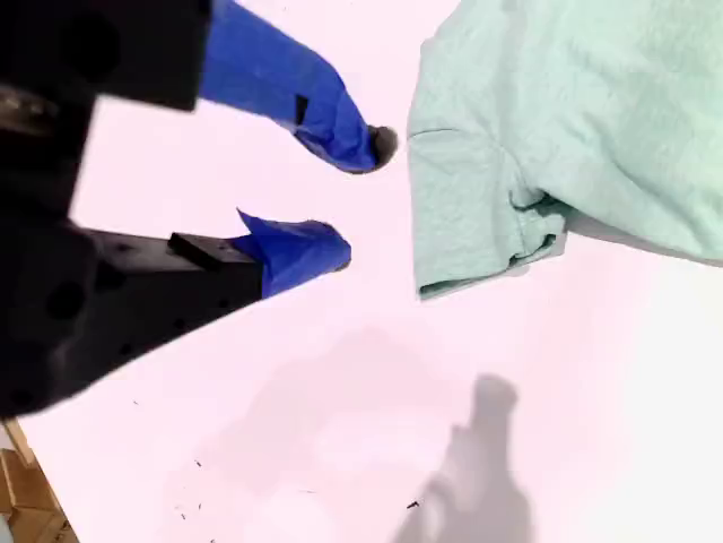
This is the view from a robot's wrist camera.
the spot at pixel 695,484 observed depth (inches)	4.3
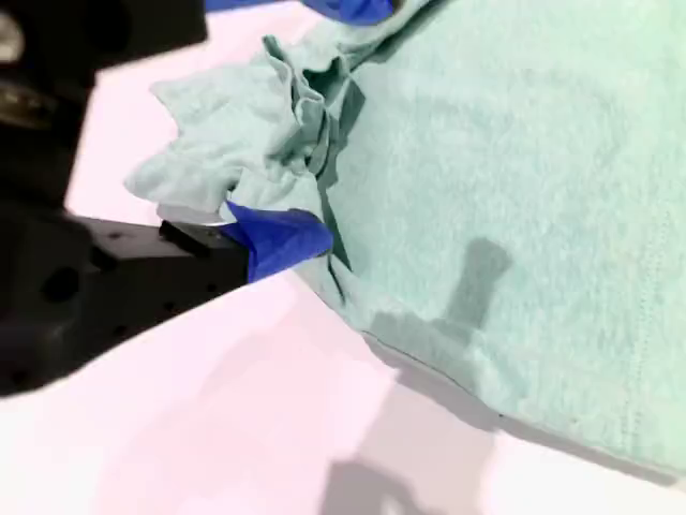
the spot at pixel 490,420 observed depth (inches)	4.6
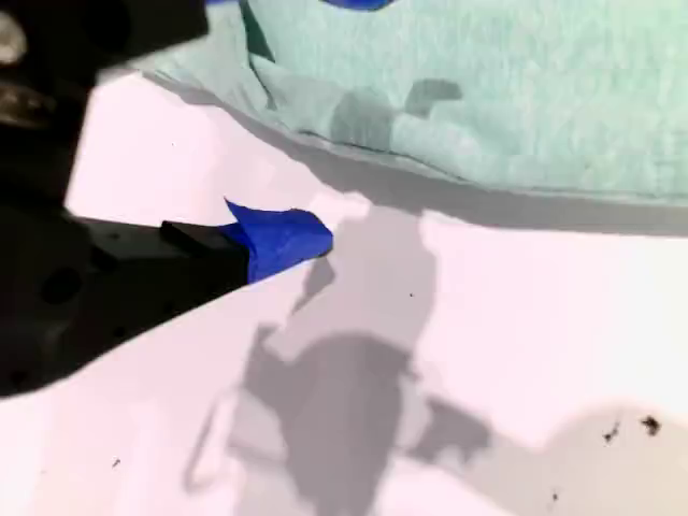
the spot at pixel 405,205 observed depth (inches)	4.0
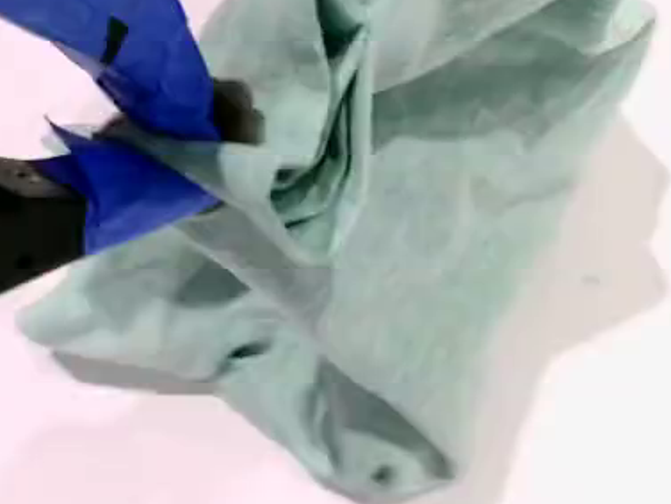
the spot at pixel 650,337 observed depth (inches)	5.4
